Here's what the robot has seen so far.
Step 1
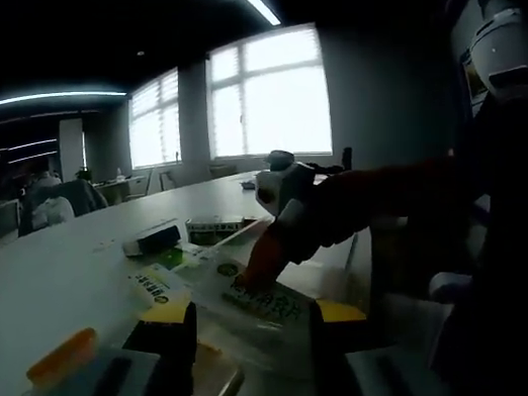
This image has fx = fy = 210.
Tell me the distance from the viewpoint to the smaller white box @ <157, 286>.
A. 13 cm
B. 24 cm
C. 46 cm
B
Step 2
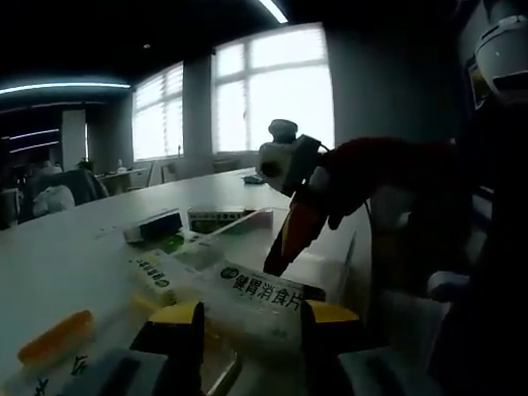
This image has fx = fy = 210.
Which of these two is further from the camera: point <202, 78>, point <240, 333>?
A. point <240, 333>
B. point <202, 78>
B
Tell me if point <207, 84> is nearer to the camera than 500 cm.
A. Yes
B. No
A
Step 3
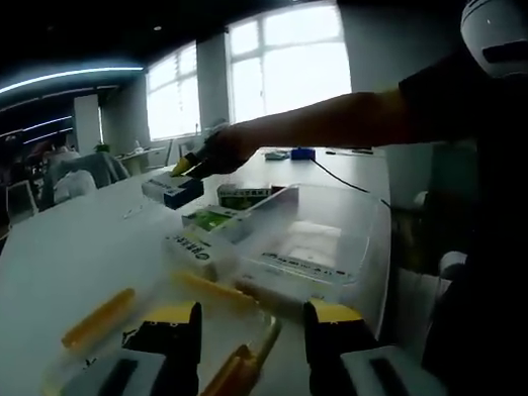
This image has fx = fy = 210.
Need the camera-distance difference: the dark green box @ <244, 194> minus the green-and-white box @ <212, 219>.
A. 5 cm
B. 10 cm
B
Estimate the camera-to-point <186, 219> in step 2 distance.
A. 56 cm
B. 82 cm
A
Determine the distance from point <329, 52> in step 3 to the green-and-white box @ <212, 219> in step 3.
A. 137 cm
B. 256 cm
B
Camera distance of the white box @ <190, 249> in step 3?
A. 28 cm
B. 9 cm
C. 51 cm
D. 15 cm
A
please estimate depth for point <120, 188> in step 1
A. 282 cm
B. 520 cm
A
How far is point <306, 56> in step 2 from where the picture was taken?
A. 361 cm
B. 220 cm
B
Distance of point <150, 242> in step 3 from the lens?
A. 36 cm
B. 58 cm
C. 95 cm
A
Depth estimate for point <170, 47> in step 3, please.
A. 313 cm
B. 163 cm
A
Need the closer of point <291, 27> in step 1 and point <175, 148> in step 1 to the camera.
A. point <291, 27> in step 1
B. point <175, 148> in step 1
A
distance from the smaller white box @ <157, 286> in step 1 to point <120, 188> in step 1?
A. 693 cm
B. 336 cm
B
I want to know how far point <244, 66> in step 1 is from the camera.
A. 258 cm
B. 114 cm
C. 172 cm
A
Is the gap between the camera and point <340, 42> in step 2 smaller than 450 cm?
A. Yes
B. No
A
